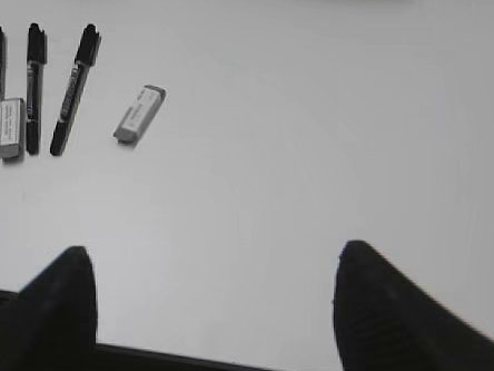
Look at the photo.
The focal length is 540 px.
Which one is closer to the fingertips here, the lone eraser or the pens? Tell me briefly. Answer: That would be the lone eraser.
